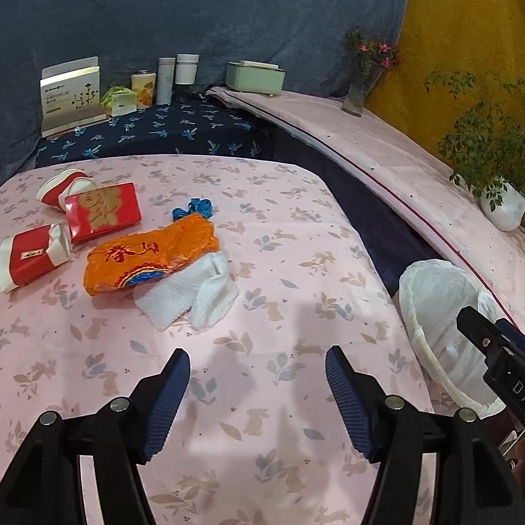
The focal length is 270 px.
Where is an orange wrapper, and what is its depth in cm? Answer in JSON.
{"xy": [147, 257], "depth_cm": 22.4}
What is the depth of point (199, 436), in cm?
17.3
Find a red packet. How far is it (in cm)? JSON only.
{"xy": [101, 212], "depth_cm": 26.3}
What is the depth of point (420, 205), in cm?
42.2
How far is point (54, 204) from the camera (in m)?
0.270
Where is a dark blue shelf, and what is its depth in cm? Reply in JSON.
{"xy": [168, 129], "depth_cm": 61.3}
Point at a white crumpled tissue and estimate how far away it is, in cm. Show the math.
Position in the image: (190, 294)
Edge pixels: (151, 323), (229, 278)
Size in the image = √((229 - 151)² + (323 - 278)²) = 90 px
Physical size ≈ 8.1 cm
Distance = focal length × physical size / size in the image = 270 × 8.1 / 90 = 24.3 cm
